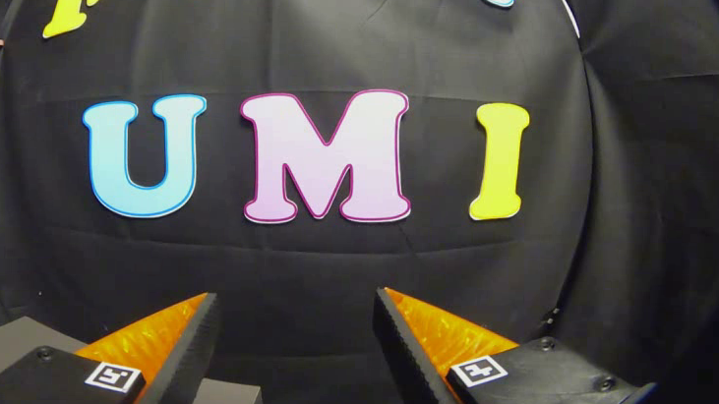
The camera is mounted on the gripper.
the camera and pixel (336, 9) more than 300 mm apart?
yes
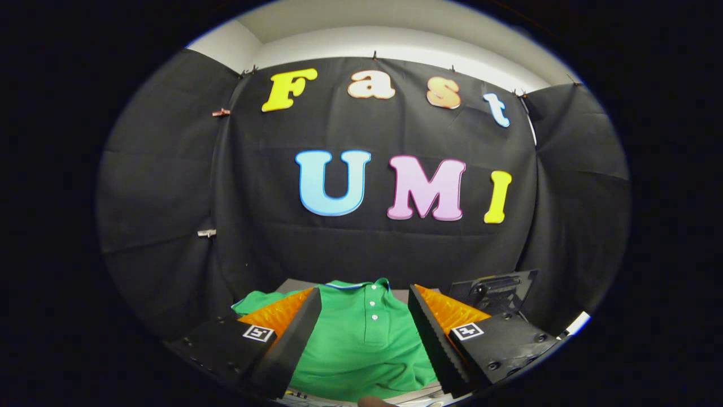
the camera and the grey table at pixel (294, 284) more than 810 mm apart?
no
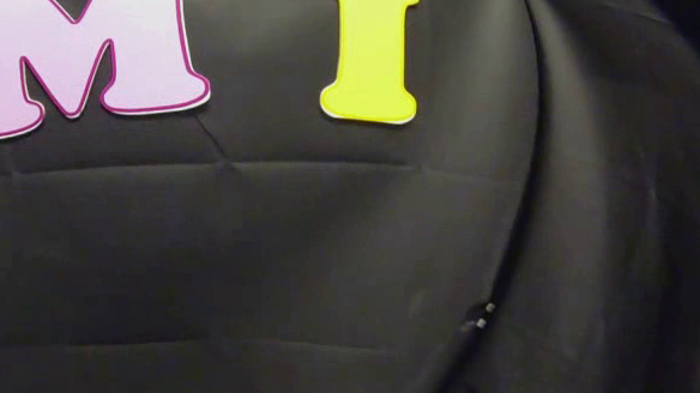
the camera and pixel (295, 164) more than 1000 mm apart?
no
